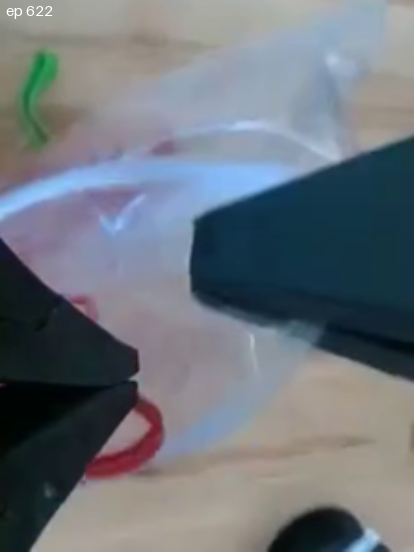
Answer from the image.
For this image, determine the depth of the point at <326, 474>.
13.3 in.

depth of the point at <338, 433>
13.2 in.

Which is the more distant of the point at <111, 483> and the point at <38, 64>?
The point at <111, 483>.

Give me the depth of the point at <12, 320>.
2.5 in.

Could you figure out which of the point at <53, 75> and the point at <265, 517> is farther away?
The point at <265, 517>.

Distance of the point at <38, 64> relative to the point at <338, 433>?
9.5 in.

